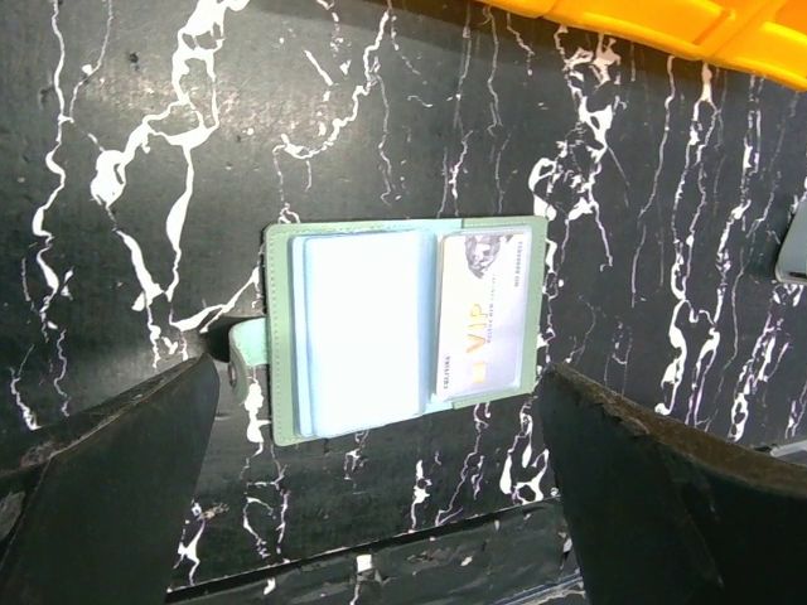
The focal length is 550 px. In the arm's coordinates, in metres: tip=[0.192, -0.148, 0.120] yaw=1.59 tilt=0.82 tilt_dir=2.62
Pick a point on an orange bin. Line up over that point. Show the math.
Orange bin: pixel (791, 40)
Spot straight below the gripper: (259, 304)
Offset right in the image ≈ 0.294 m
Offset up in the image ≈ 0.133 m
Image right, in the arm's axes = (cos(yaw), sin(yaw)) = (cos(1.59), sin(1.59)) = (-0.019, 1.000)
Image up, in the arm's axes = (-sin(yaw), cos(yaw)) = (-1.000, -0.019)
Move = offset right * image right + offset up * image up = 0.294 * (-0.019, 1.000) + 0.133 * (-1.000, -0.019) = (-0.139, 0.291) m
Goal = tip + move = (0.192, -0.148) + (-0.139, 0.291) = (0.053, 0.143) m
Distance to move = sqrt((-0.139)^2 + 0.291^2) = 0.322 m
Already lined up (within 0.02 m)? 0.322 >= 0.02, so no
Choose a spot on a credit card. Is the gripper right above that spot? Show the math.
Credit card: pixel (483, 255)
Spot straight below the gripper: (259, 304)
Offset right in the image ≈ 0.116 m
Offset up in the image ≈ 0.017 m
Image right, in the arm's axes = (cos(yaw), sin(yaw)) = (cos(1.59), sin(1.59)) = (-0.019, 1.000)
Image up, in the arm's axes = (-sin(yaw), cos(yaw)) = (-1.000, -0.019)
Move = offset right * image right + offset up * image up = 0.116 * (-0.019, 1.000) + 0.017 * (-1.000, -0.019) = (-0.019, 0.116) m
Goal = tip + move = (0.192, -0.148) + (-0.019, 0.116) = (0.173, -0.032) m
Distance to move = sqrt((-0.019)^2 + 0.116^2) = 0.118 m
Lined up (within 0.02 m)? 0.118 >= 0.02, so no
